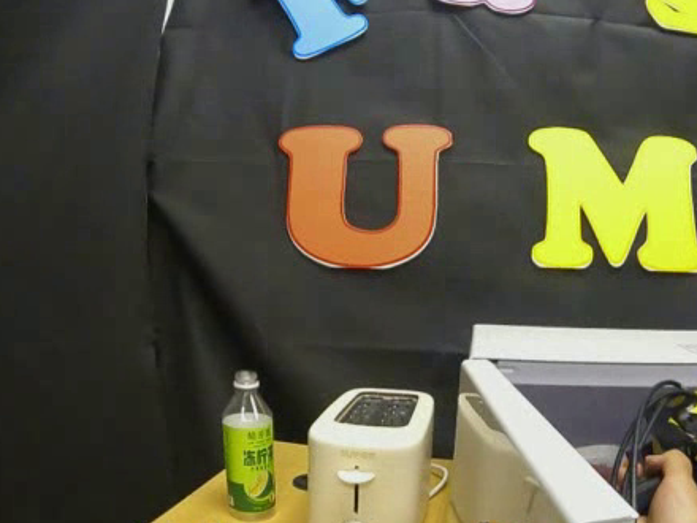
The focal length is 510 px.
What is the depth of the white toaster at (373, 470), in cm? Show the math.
Real size ≈ 12.1 cm
Edges: (307, 467), (428, 473)
Size in pixels = sqrt((428 - 307)^2 + (473 - 467)^2) = 121 px
Distance = focal length * real size / size in pixels = 510 * 12.1 / 121 = 51.0 cm
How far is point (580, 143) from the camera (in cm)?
80.0
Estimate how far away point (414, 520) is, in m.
0.493
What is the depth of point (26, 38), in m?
0.565
